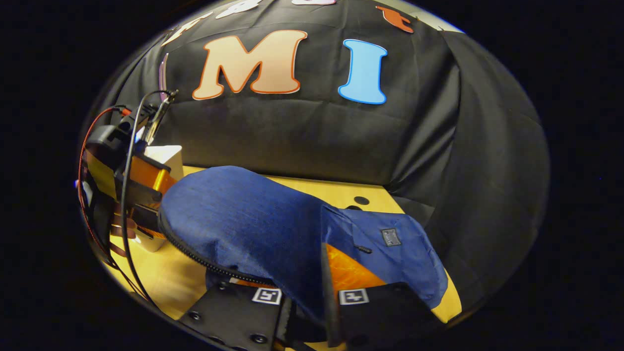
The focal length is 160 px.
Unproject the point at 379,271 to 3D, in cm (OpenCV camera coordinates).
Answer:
(9.8, 15.7, 17.5)

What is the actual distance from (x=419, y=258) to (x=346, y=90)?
53.7cm

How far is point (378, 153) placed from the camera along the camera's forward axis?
54.0 centimetres

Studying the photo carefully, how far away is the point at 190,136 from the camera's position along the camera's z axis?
47.8cm

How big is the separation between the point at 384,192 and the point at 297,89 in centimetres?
52.6

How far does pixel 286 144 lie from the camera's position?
1.726 ft

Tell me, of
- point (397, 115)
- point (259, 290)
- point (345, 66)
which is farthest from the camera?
point (397, 115)

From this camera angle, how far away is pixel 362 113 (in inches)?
18.58

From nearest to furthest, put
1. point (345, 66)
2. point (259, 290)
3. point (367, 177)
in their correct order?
point (259, 290) → point (345, 66) → point (367, 177)

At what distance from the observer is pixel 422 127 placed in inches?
19.03

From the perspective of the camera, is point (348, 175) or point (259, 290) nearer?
point (259, 290)

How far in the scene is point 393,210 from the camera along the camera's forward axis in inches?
18.04

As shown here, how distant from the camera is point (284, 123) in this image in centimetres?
49.0

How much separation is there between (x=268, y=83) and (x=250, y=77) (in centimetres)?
7.1

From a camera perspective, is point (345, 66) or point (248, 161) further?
point (248, 161)

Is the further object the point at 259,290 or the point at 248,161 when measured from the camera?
the point at 248,161

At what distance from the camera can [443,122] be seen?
1.533 feet

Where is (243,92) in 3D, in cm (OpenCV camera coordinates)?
(-22.6, -31.4, 42.1)

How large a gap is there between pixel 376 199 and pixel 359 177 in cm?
12.3

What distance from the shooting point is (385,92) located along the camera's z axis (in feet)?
1.412

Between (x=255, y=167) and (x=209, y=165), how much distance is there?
0.709 ft

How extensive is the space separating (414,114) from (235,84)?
0.646m

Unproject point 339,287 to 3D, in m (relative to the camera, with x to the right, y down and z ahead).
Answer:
(0.017, 0.080, 0.076)
